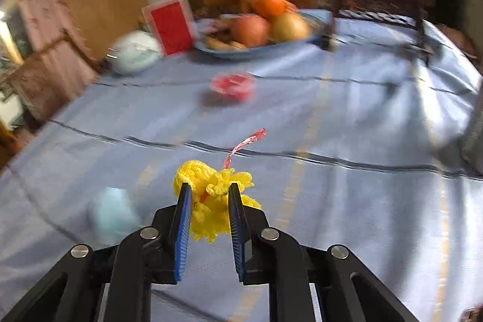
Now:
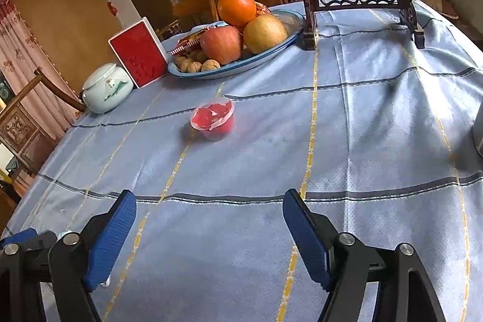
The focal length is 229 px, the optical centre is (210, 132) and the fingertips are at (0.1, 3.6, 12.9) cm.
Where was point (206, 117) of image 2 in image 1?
[226, 84]
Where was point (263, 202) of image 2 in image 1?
[267, 156]
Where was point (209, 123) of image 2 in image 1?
[228, 88]
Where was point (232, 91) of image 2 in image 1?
[252, 71]
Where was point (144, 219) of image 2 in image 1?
[157, 161]
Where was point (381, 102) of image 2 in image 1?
[380, 99]
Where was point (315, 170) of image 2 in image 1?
[312, 138]
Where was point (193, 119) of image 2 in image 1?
[213, 83]
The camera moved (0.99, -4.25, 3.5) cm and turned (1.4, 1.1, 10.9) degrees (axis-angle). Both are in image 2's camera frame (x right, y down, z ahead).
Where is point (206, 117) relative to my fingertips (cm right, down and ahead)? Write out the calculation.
In image 1: (226, 84)
Lens distortion: small
Without the rotation = (226, 84) rotated by (-1.4, -1.1, -10.9) degrees = (213, 88)
Parallax in y = 88 - 117 = -29 px
Pixels from centre = 88 - 132 = -44 px
Depth = (focal length * move down - pixels from centre * move ahead) / parallax = (229 * (-4.25) - (-44) * 3.5) / (-29) = (-973.25 - (-154)) / (-29) = -819.25 / (-29) = 28.2 cm
Right of the camera = (x - centre x) * depth / focal length = (206 - 210) * 28.2 / 229 = -0.5 cm
Down from the camera = (y - centre y) * depth / focal length = (117 - 132) * 28.2 / 229 = -1.8 cm
Offset = (right, down, depth) - fingertips = (-0.5, -1.8, 28.2) - (0.1, 3.6, 12.9) = (-0.6, -5.4, 15.3) cm
Would the fingertips close on that exact spot? no
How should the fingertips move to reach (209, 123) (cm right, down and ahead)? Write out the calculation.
In image 1: (228, 88)
Lens distortion: small
Without the rotation = (228, 88) rotated by (-1.4, -1.1, -10.9) degrees = (215, 92)
Parallax in y = 92 - 123 = -31 px
Pixels from centre = 92 - 132 = -40 px
Depth = (focal length * move down - pixels from centre * move ahead) / parallax = (229 * (-4.25) - (-40) * 3.5) / (-31) = (-973.25 - (-140)) / (-31) = -833.25 / (-31) = 26.9 cm
Right of the camera = (x - centre x) * depth / focal length = (209 - 210) * 26.9 / 229 = -0.1 cm
Down from the camera = (y - centre y) * depth / focal length = (123 - 132) * 26.9 / 229 = -1.1 cm
Offset = (right, down, depth) - fingertips = (-0.1, -1.1, 26.9) - (0.1, 3.6, 12.9) = (-0.2, -4.7, 14.0) cm
Would the fingertips close on that exact spot? no
